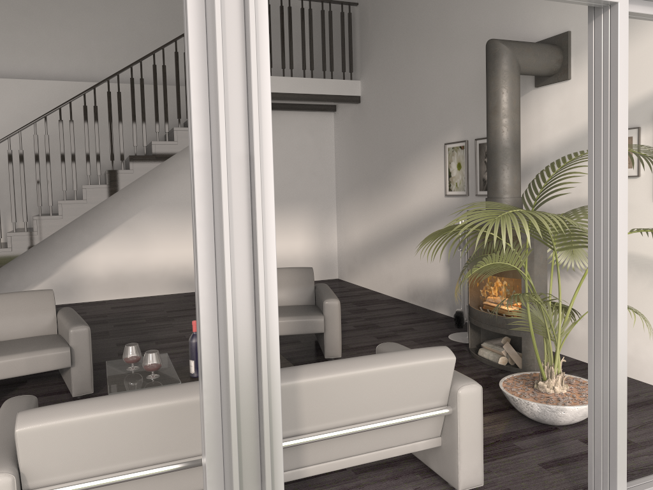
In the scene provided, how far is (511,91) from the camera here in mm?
4430

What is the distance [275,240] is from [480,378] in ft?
10.1

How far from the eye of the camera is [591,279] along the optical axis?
2.42 meters

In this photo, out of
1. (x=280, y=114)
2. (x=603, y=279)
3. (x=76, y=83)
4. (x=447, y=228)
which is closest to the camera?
(x=603, y=279)

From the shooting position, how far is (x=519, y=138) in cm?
450

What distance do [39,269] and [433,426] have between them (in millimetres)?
6517

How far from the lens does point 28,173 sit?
7.45 m

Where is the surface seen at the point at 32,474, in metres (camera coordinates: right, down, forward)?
(-1.04, 0.89, 2.00)

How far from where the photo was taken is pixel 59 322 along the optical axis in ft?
14.4

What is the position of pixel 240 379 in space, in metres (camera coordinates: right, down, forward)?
(-0.26, 0.47, 1.71)

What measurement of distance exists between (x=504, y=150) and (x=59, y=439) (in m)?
3.66

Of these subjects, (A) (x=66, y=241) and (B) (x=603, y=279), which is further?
(A) (x=66, y=241)

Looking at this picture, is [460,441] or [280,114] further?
[280,114]

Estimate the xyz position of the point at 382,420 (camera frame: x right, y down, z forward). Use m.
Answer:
(0.25, 0.88, 2.52)

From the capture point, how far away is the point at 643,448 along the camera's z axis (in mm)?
3085

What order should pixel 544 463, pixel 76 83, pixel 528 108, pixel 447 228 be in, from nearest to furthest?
pixel 544 463 < pixel 447 228 < pixel 528 108 < pixel 76 83

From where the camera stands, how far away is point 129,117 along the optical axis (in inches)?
311

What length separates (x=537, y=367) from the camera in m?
4.30

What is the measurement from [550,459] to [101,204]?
21.7ft

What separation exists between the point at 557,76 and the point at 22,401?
440 cm

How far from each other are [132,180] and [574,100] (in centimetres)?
506

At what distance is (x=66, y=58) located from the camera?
8.46 metres

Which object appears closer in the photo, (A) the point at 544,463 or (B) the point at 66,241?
(A) the point at 544,463
